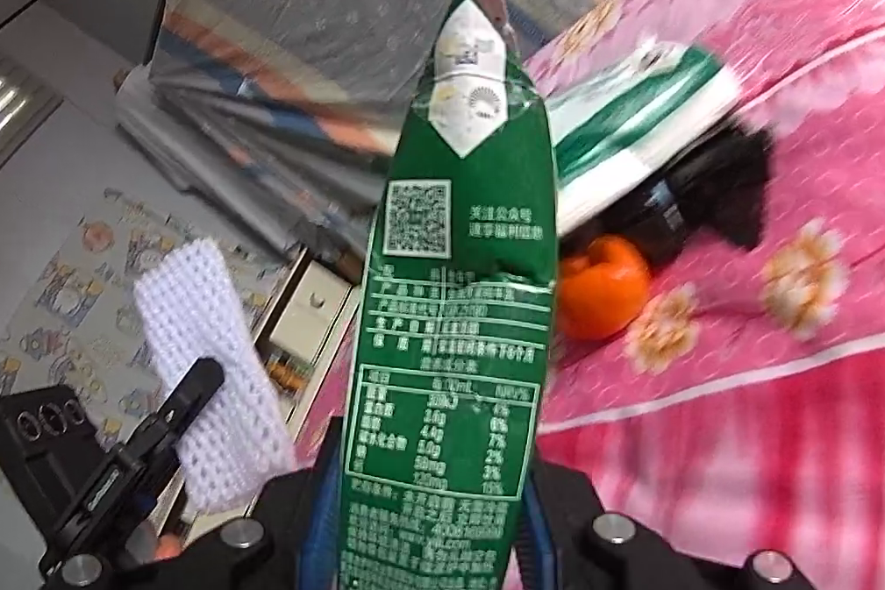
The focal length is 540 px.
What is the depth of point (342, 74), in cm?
183.7
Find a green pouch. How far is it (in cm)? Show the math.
Pixel: (460, 267)
Edges: (349, 398), (536, 421)
Apparent size = √((536 − 349)² + (421 − 398)²) = 188 px
Physical size ≈ 3.4 cm
Depth = focal length × physical size ÷ apparent size = 540 × 3.4 ÷ 188 = 9.8 cm
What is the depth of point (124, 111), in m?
2.446
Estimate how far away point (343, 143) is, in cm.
211.0
